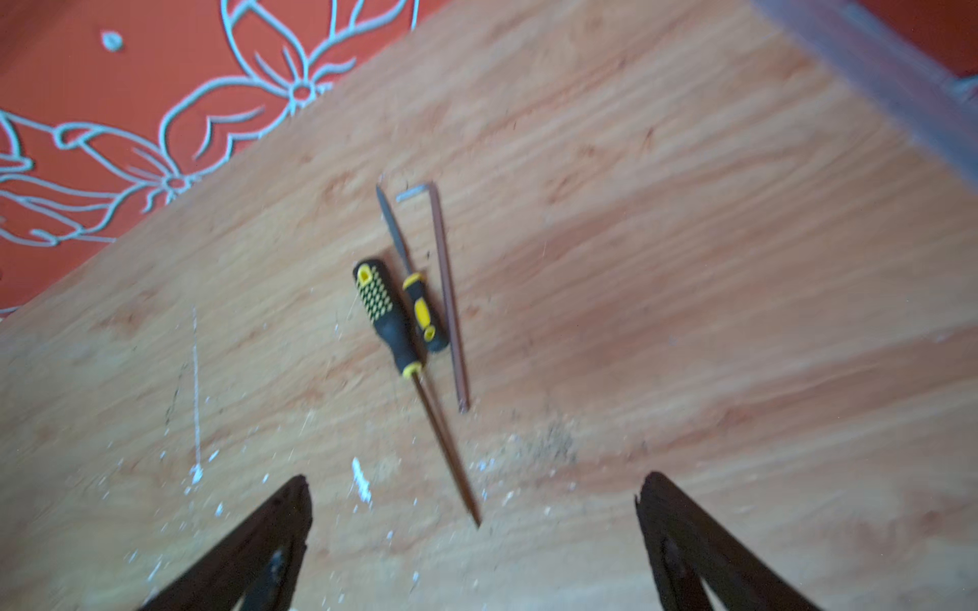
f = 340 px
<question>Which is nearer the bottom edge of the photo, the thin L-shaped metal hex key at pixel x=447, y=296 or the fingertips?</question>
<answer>the fingertips</answer>
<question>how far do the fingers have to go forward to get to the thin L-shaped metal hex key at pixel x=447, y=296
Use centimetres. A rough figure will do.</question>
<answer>17</answer>
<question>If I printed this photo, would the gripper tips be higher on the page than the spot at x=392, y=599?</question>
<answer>yes</answer>
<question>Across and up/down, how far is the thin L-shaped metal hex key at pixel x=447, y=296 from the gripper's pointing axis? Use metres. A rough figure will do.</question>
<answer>left by 0.02, then down by 0.03</answer>
